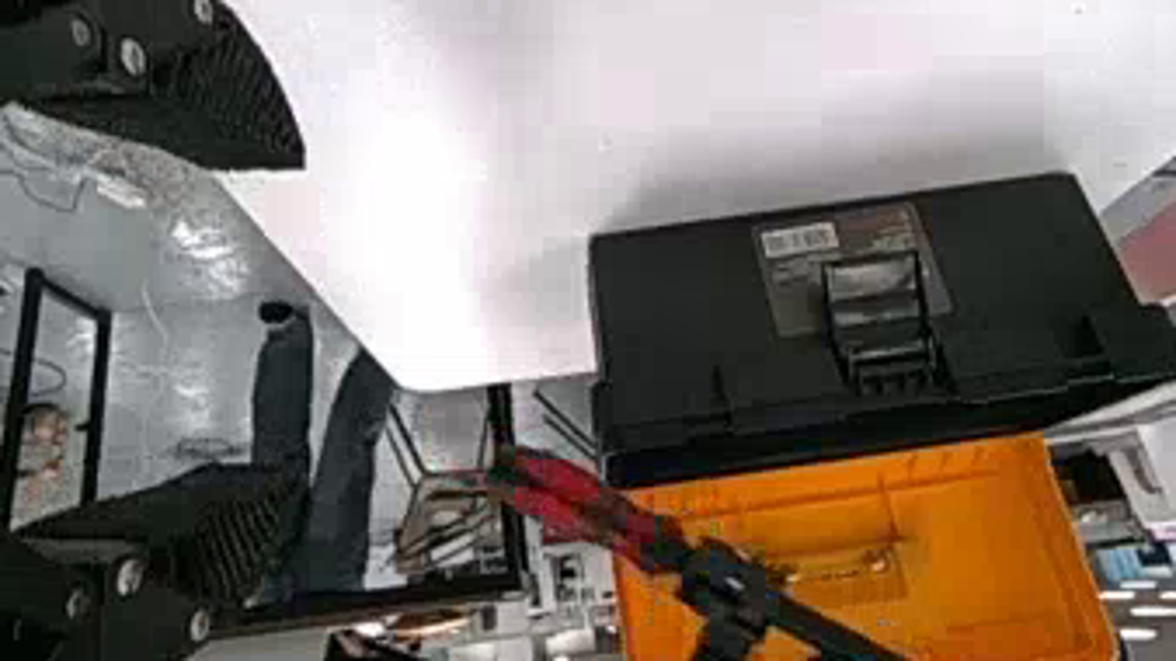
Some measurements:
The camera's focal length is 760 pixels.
Operator: From end to end, how long is the toolbox seen at (x=885, y=325) in cm?
Robot: 32.8
Operator: For this image, determine the depth of the toolbox seen at (x=885, y=325). Report lengths in cm.
Robot: 45.4
